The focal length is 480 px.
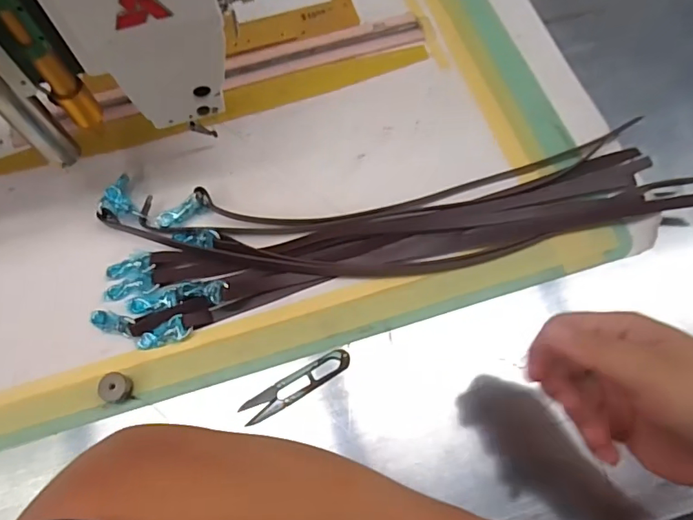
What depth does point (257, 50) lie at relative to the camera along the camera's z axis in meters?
0.553

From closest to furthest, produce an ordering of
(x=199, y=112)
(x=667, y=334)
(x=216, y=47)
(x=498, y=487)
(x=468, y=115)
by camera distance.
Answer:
(x=667, y=334)
(x=216, y=47)
(x=199, y=112)
(x=498, y=487)
(x=468, y=115)

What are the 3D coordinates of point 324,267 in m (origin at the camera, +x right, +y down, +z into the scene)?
(-0.021, 0.007, 0.454)

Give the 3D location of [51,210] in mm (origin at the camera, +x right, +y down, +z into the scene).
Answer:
(-306, -52, 490)

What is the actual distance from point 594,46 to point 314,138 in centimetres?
34.5

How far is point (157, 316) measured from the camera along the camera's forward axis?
1.409 ft

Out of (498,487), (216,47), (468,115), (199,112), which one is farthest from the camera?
(468,115)

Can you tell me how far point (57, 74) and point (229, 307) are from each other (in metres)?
0.233

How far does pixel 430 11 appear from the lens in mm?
579

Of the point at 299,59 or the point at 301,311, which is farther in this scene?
the point at 299,59

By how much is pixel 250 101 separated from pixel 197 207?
0.142m

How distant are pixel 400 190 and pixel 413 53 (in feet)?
0.597

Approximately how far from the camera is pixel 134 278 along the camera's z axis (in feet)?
1.469

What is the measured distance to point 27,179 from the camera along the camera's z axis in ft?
1.631

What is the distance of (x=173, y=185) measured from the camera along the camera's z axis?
497 mm

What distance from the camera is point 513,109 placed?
0.534 meters

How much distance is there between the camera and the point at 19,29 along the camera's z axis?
32.5cm

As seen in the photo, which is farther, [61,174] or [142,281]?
[61,174]

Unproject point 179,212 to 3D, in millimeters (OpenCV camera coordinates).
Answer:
(-162, -46, 462)

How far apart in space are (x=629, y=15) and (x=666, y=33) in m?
0.046

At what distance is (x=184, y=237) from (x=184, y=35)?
7.35 inches

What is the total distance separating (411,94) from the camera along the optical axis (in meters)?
0.540

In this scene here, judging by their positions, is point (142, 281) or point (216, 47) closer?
point (216, 47)
